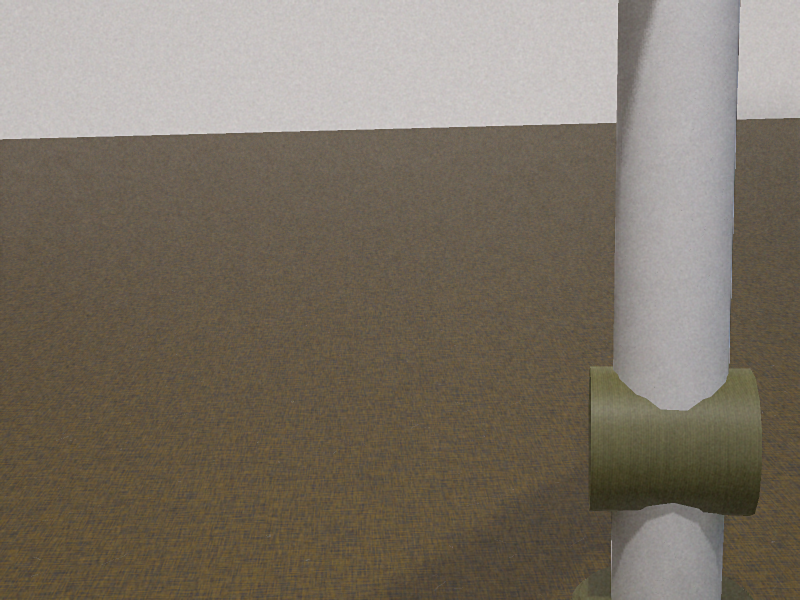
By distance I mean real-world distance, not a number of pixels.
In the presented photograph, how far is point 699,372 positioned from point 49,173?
2.861m

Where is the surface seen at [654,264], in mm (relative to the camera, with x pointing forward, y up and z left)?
(534, 16, -118)

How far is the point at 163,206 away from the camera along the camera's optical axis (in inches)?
95.05

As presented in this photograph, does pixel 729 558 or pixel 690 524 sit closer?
pixel 690 524

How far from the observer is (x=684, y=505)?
55.0 centimetres

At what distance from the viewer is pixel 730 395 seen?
1.780 ft

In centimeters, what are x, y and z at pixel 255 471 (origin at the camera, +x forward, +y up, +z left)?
(87.9, -13.1, 11.0)

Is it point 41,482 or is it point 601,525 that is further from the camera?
point 41,482

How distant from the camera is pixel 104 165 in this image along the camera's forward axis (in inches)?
131.56

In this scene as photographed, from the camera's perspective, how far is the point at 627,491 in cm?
54.6

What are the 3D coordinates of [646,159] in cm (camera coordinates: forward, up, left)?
(52.9, 6.5, -11.3)

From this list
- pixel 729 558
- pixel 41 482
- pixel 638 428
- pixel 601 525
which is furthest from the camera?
pixel 41 482

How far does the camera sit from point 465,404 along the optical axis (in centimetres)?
103.0

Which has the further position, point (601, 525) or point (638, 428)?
point (601, 525)

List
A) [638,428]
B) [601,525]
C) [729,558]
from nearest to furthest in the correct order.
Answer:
[638,428], [729,558], [601,525]

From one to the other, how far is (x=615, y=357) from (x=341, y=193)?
2025 millimetres

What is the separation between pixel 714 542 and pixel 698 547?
0.035 feet

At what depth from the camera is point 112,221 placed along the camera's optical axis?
221.5 centimetres

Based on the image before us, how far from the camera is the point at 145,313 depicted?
1.423m

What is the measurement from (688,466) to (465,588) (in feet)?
0.647

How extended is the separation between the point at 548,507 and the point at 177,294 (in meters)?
0.849

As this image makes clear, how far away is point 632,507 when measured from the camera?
1.825 ft

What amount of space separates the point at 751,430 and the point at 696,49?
0.577ft
